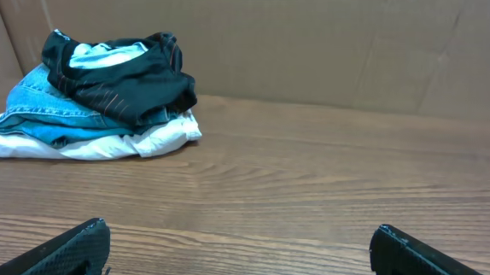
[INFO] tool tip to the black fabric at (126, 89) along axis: 30.1 cm
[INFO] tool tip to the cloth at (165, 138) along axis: 28.2 cm
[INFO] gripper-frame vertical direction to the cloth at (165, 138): down
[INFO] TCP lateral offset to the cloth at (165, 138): 11.0 cm to the left
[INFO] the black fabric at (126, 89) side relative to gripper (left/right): left
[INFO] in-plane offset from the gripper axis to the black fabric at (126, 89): 16.0 cm to the left; 3.7 cm down
